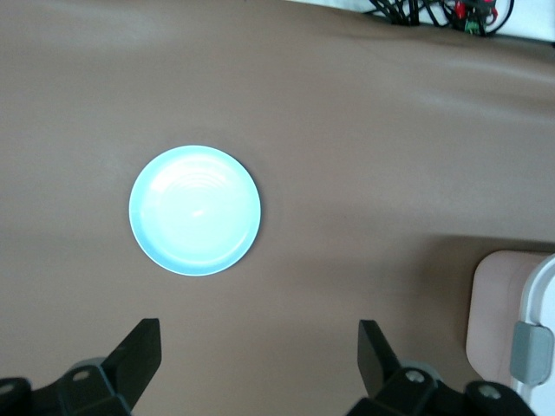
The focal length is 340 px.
farther of the blue plate and the pale lidded box - the blue plate
width of the blue plate - 18.6 centimeters
